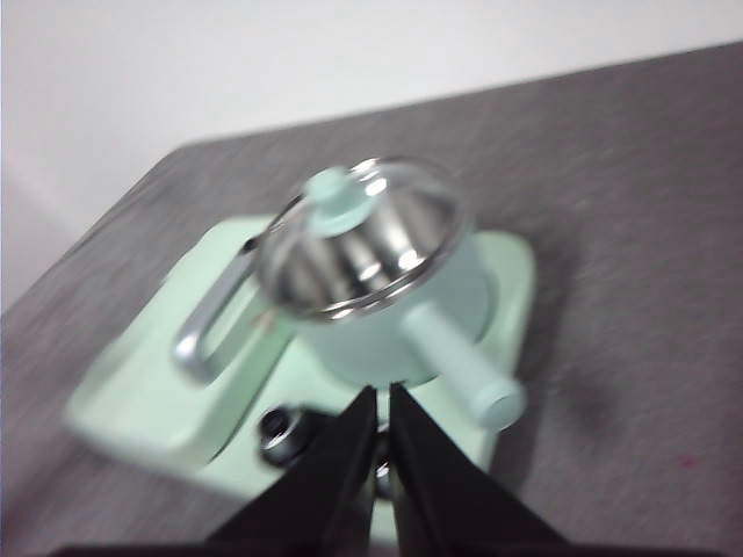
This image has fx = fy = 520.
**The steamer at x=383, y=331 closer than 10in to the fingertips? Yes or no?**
yes

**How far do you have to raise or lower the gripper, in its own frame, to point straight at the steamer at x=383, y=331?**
down: 2.9in

